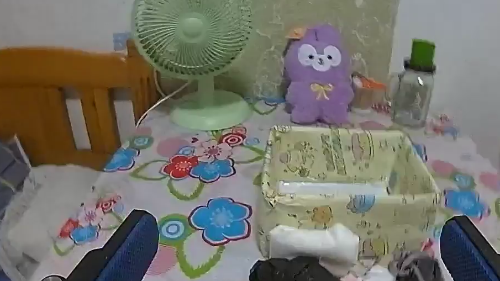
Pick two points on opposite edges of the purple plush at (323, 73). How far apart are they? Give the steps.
Physical size ~ 13.3 cm
Edge pixels: (287, 75), (350, 73)
Size in pixels = sqrt((350 - 287)**2 + (75 - 73)**2) = 63 px
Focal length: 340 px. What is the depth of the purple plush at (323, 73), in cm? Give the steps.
Distance from the camera = focal length * physical size / size in pixels = 340 * 13.3 / 63 = 71.8 cm
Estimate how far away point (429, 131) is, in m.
0.715
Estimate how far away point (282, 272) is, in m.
0.302
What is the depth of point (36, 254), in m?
0.418
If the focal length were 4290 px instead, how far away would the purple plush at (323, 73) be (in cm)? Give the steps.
Distance from the camera = focal length * physical size / size in pixels = 4290 * 13.3 / 63 = 905.7 cm
